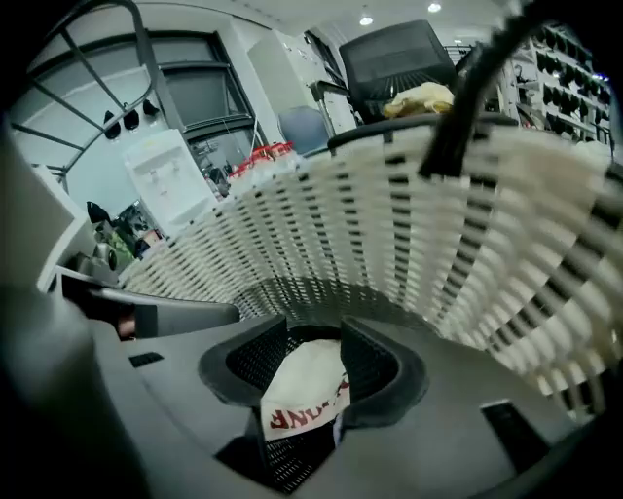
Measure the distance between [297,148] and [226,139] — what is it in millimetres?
1048

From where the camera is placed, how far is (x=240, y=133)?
1428 millimetres

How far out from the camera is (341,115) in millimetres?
1631

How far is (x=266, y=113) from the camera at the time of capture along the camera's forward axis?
1.25 m

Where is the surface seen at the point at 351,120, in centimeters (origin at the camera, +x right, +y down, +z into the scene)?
(63.2, -199.0, 192.6)

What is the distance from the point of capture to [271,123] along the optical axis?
131.1cm

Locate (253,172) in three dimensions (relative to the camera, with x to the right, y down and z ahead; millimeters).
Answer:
(-283, -339, 639)

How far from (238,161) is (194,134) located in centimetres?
65.1

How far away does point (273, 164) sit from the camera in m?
0.69

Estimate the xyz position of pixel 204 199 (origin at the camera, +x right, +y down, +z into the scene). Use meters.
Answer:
(-0.522, -0.215, 0.605)

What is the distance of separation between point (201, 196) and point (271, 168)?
36.7 centimetres

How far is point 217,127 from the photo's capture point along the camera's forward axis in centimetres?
104.3

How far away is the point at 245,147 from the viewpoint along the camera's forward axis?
5.058 ft

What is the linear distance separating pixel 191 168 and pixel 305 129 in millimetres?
820

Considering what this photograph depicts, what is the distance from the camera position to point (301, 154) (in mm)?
897

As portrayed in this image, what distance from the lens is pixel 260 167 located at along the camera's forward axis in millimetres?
650

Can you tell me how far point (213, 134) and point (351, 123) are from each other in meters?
1.99
